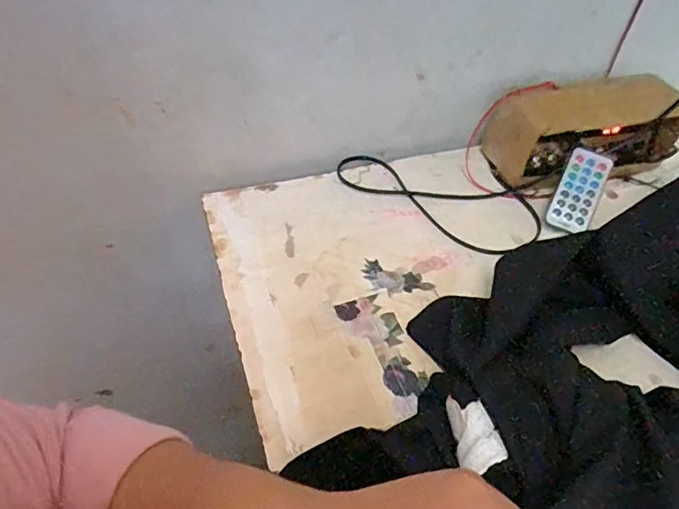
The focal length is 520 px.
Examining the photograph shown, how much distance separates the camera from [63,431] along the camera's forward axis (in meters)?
0.291

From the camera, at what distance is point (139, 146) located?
465 millimetres

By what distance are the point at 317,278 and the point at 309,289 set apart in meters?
0.014

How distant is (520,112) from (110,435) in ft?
1.494

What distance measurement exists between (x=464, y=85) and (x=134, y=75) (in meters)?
0.314

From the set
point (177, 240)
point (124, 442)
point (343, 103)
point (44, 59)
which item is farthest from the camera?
point (177, 240)

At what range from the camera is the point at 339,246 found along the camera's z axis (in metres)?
0.477

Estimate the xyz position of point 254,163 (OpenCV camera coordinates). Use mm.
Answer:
(-84, -90, 513)

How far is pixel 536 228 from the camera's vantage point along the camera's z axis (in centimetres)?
49.5

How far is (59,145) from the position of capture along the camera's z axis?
44.4 cm

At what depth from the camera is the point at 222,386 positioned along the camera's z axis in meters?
0.740

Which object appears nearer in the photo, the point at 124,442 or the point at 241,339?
the point at 124,442

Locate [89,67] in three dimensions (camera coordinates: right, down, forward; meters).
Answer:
(-0.182, -0.136, 0.378)

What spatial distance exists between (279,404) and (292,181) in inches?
9.34

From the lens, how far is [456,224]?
500mm

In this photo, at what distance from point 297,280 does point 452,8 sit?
284mm

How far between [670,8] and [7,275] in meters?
0.730

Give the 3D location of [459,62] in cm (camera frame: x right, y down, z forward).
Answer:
(11.7, -18.8, 50.9)

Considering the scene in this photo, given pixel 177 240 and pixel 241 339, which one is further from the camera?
pixel 177 240

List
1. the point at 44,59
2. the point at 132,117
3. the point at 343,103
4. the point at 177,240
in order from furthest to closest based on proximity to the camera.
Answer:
1. the point at 177,240
2. the point at 343,103
3. the point at 132,117
4. the point at 44,59

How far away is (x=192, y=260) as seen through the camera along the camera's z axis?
1.931 feet

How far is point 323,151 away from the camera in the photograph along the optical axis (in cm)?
52.8

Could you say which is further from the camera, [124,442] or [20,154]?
[20,154]
